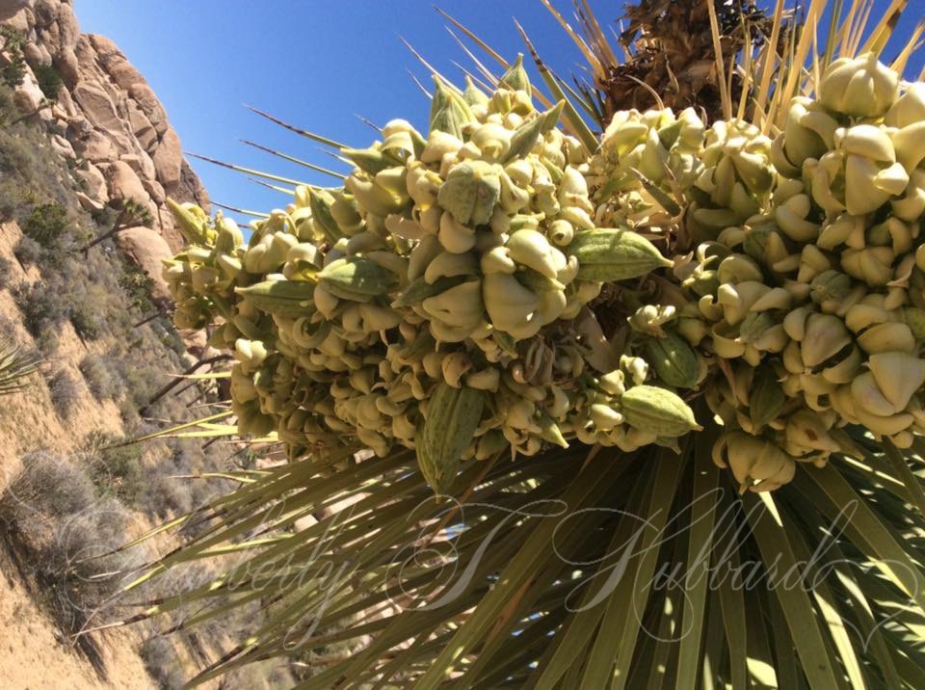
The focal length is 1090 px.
| the green seed pod near (447, 433) longest dimension | 7 cm |
| true width of the cream colored flower bud near (858, 87) | 5 cm |
